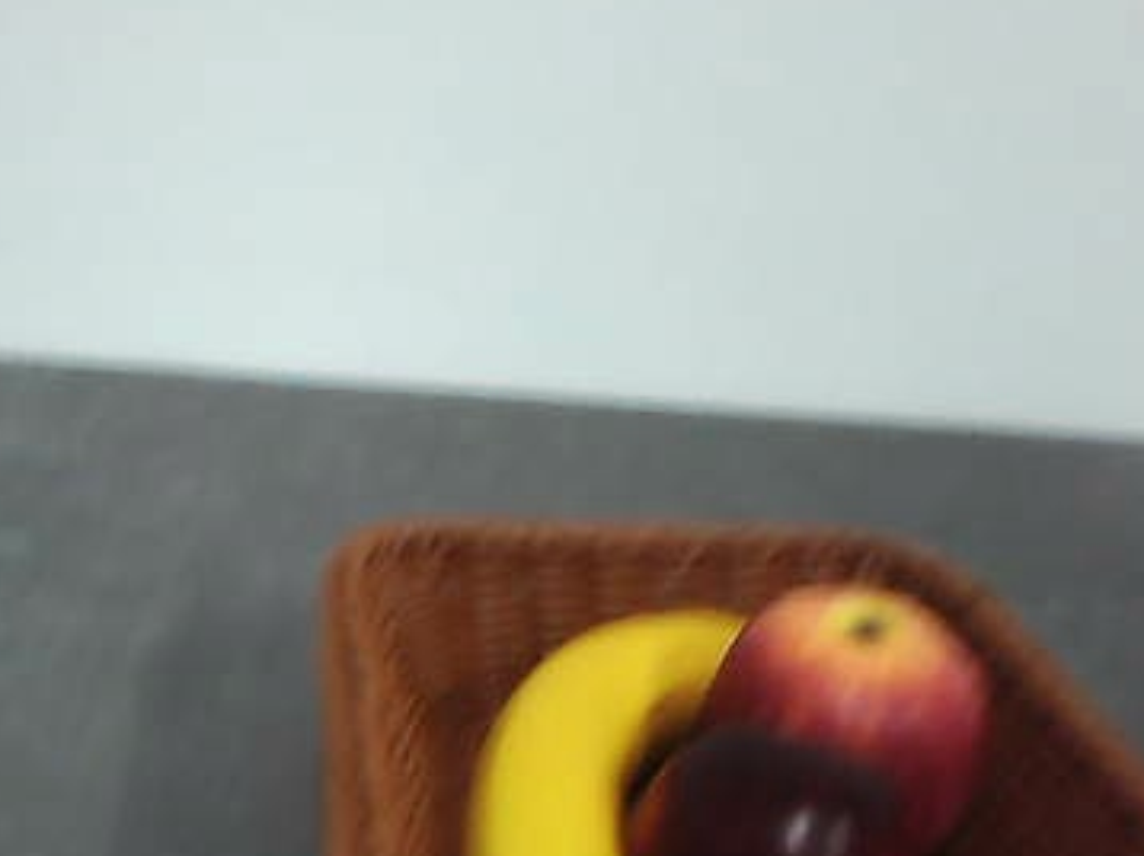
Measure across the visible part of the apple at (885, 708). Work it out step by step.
Physical span: about 6.6 cm
Opposite edges: (751, 618), (979, 771)
Apparent span = sqrt((979 - 751)^2 + (771 - 618)^2) = 275 px
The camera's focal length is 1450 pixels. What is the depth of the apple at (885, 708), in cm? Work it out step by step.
Distance = focal length * physical span / apparent span = 1450 * 6.6 / 275 = 34.8 cm
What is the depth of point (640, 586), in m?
0.442
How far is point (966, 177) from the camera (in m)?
0.670
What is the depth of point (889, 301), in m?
0.700
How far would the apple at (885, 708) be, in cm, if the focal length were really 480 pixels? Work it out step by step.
Distance = focal length * physical span / apparent span = 480 * 6.6 / 275 = 11.5 cm
